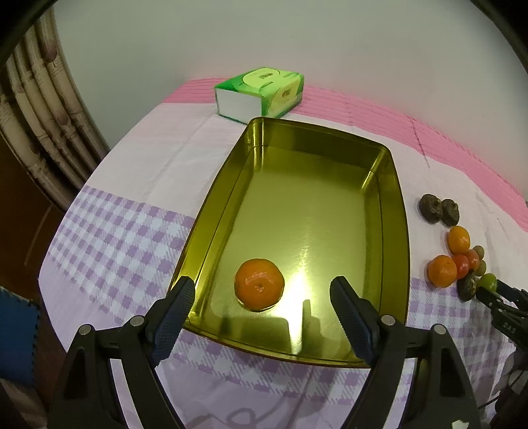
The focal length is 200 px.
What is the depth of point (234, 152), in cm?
19.8
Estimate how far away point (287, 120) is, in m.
0.223
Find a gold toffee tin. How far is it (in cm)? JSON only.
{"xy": [400, 231], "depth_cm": 16.9}
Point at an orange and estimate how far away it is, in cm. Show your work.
Location: (259, 284)
Endpoints: (237, 298), (279, 269)
Size in the image = sqrt((279 - 237)^2 + (298 - 269)^2) = 51 px
Real size: about 4.0 cm
Distance = focal length * real size / size in the image = 200 * 4.0 / 51 = 15.7 cm
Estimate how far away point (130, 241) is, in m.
0.198
